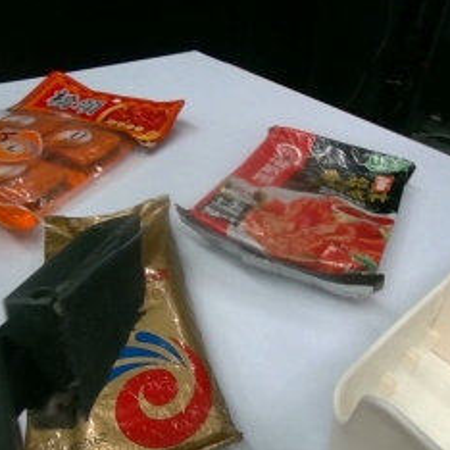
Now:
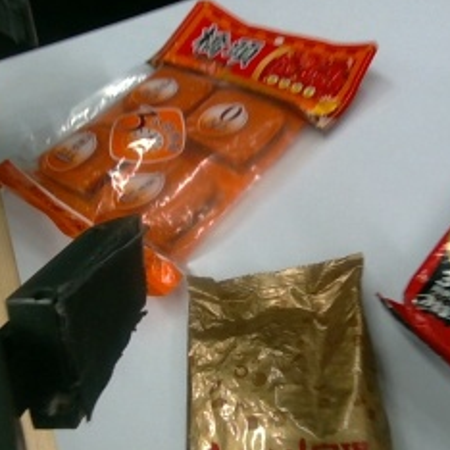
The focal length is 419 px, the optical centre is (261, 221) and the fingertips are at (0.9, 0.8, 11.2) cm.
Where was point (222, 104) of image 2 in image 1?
[72, 130]
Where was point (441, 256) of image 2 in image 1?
[217, 191]
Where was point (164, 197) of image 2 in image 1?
[24, 177]
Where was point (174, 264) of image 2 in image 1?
[33, 213]
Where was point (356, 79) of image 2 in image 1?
[171, 120]
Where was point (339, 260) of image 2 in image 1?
[153, 200]
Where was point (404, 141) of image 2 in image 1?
[205, 156]
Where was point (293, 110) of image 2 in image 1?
[126, 136]
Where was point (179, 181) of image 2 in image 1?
[37, 170]
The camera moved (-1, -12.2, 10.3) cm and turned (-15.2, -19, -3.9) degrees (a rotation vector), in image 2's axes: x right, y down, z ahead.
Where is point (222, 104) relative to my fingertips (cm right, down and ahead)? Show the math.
Same point in image 1: (72, 130)
Lens distortion: small
Corrected for the turn = (72, 130) rotated by (15.2, 19, 3.9) degrees = (223, 8)
Parallax in y = 8 - 104 = -96 px
Pixels from centre = 8 - 221 = -213 px
Depth = (focal length * move down - pixels from centre * move ahead) / parallax = (419 * (-12.2) - (-213) * 10.3) / (-96) = (-5111.8 - (-2193.9)) / (-96) = -2917.9 / (-96) = 30.4 cm
Right of the camera = (x - centre x) * depth / focal length = (222 - 261) * 30.4 / 419 = -2.8 cm
Down from the camera = (y - centre y) * depth / focal length = (104 - 221) * 30.4 / 419 = -8.5 cm
Offset = (right, down, depth) - fingertips = (-2.8, -8.5, 30.4) - (0.9, 0.8, 11.2) = (-3.7, -9.3, 19.2) cm
Between the fingers? no
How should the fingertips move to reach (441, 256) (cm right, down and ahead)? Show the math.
Same point in image 1: (217, 191)
Lens distortion: small
Corrected for the turn = (217, 191) rotated by (15.2, 19, 3.9) degrees = (367, 73)
Parallax in y = 73 - 256 = -183 px
Pixels from centre = 73 - 221 = -148 px
Depth = (focal length * move down - pixels from centre * move ahead) / parallax = (419 * (-12.2) - (-148) * 10.3) / (-183) = (-5111.8 - (-1524.4)) / (-183) = -3587.4 / (-183) = 19.6 cm
Right of the camera = (x - centre x) * depth / focal length = (441 - 261) * 19.6 / 419 = 8.4 cm
Down from the camera = (y - centre y) * depth / focal length = (256 - 221) * 19.6 / 419 = 1.6 cm
Offset = (right, down, depth) - fingertips = (8.4, 1.6, 19.6) - (0.9, 0.8, 11.2) = (7.5, 0.8, 8.4) cm
Between the fingers? no
